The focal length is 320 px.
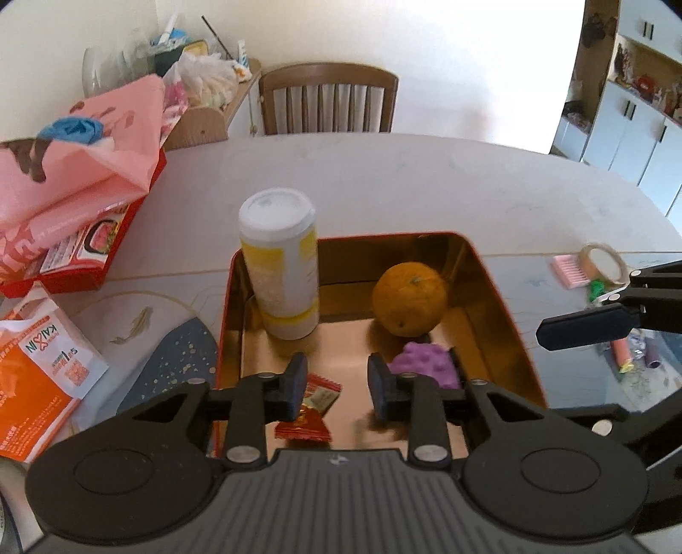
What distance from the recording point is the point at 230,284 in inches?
7.90

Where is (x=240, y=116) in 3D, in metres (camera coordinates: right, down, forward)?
(-0.214, -0.366, 0.606)

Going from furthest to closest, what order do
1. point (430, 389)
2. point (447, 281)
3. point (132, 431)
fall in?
1. point (447, 281)
2. point (430, 389)
3. point (132, 431)

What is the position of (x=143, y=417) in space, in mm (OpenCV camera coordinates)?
(-53, 36, 69)

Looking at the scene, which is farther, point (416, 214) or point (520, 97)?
point (520, 97)

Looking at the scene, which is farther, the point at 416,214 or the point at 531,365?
the point at 416,214

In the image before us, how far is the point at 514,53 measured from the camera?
0.849m

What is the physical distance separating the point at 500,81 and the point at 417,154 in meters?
0.929

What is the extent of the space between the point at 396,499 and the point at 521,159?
0.613m

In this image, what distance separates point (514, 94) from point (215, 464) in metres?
1.443

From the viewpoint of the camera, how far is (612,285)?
0.877ft

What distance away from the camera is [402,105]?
1.037 metres

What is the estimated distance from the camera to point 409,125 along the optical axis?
1.102 meters

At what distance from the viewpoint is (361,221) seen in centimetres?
34.4

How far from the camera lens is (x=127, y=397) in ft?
0.663

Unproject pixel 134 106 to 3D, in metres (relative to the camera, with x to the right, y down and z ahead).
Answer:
(-0.265, -0.231, 0.303)

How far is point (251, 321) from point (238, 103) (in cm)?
54.5

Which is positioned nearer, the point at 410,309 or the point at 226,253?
the point at 410,309

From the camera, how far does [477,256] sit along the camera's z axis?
0.222 m

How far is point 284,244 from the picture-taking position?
0.542 feet

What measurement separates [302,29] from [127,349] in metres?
1.051

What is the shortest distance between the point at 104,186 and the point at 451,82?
47.11 inches

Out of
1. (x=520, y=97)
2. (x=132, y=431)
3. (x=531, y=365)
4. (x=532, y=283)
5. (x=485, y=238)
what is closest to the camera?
(x=132, y=431)
